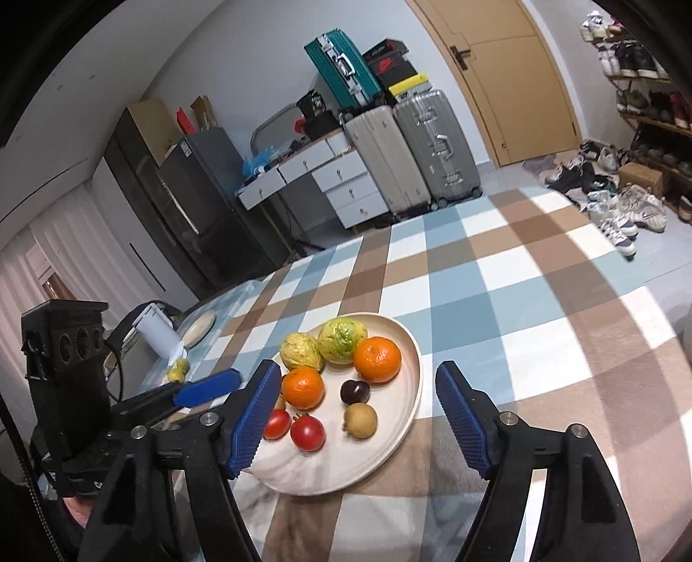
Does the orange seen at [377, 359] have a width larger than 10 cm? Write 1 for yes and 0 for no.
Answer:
0
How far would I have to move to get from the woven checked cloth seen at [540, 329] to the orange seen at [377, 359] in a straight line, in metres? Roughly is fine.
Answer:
Estimated: 0.15 m.
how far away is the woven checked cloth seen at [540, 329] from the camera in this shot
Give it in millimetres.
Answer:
Somewhere near 190 mm.
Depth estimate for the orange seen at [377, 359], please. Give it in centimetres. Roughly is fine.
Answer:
22 cm or so.
